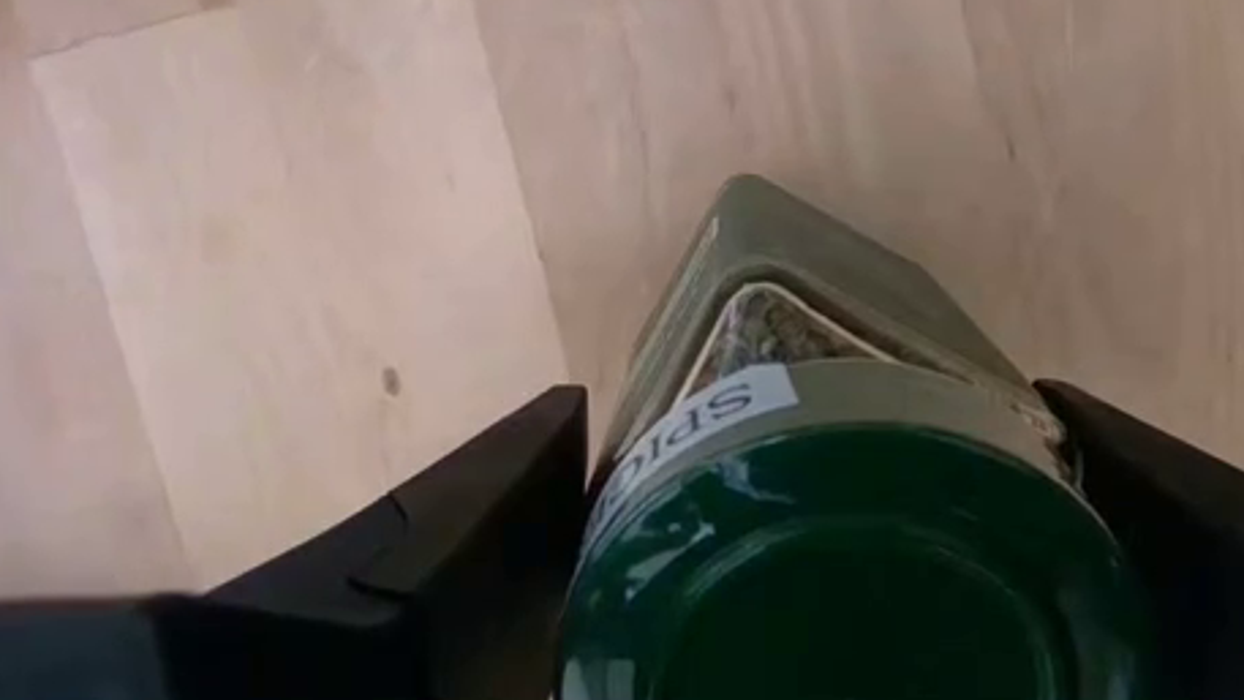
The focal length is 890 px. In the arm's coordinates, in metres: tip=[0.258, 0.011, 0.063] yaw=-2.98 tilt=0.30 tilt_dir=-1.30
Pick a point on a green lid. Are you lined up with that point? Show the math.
Green lid: at (845, 573)
Going straight down, the gripper lands at: (809, 436)
Gap right in the picture ≈ 0.000 m
Gap up in the picture ≈ 0.001 m
Picture right, in the arm's axes = (cos(yaw), sin(yaw)) = (cos(-2.98), sin(-2.98)) = (-0.987, -0.161)
Picture up, in the arm's axes = (-sin(yaw), cos(yaw)) = (0.161, -0.987)
Move = gap right × picture right + gap up × picture up = 0.000 × (-0.987, -0.161) + 0.001 × (0.161, -0.987) = (0.000, -0.001) m
New position = tip + move = (0.258, 0.011) + (0.000, -0.001) = (0.258, 0.010) m
Length of the move = √(0.000² + (-0.001)²) = 0.001 m
Lined up (within 0.02 m)? 0.001 < 0.02, so yes
